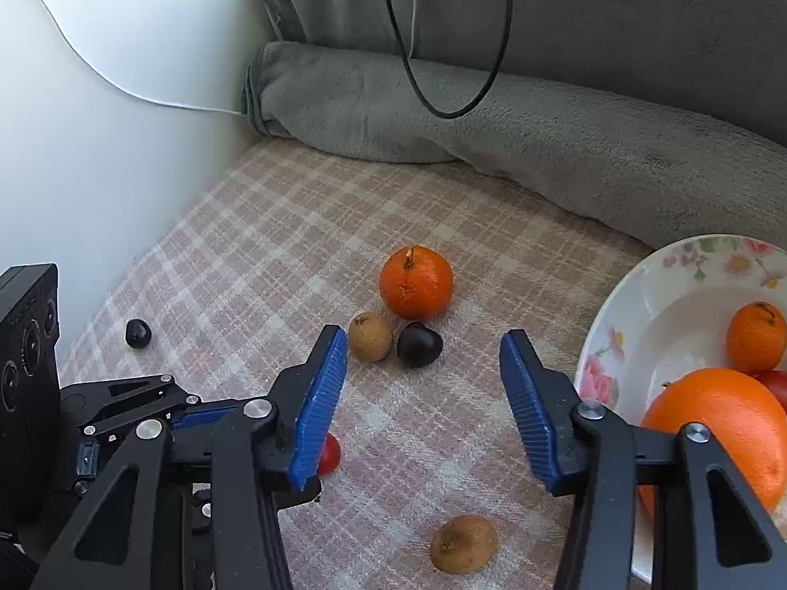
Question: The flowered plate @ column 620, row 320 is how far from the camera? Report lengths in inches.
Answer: I'd say 6.1 in.

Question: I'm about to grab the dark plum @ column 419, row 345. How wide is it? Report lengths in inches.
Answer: roughly 0.9 in

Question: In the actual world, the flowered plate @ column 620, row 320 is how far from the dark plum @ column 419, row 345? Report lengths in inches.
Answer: Close to 3.9 in.

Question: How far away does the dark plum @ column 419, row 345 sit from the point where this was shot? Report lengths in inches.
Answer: Somewhere near 7.3 in.

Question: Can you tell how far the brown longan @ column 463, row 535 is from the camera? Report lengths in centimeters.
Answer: That's 11.5 cm.

